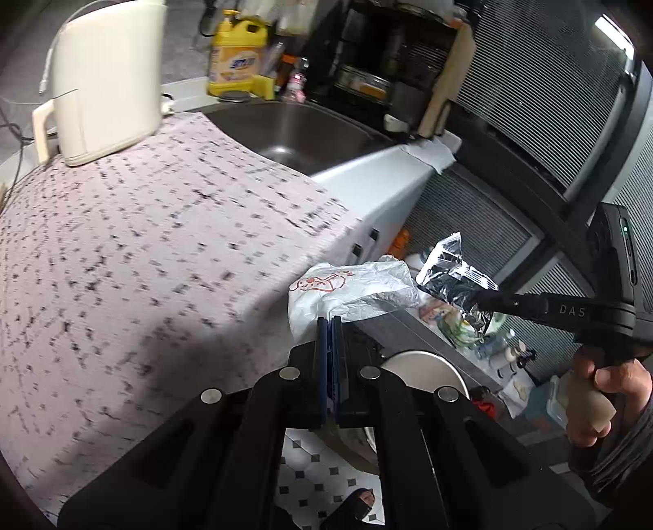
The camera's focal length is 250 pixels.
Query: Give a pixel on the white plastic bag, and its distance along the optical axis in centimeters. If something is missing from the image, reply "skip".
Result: <351, 285>, 14.1 cm
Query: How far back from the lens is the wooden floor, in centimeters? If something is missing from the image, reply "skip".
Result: skip
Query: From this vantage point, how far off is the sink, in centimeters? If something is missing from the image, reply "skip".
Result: ~59.6 cm
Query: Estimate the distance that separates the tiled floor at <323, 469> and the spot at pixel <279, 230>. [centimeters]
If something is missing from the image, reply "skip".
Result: ~101.5 cm
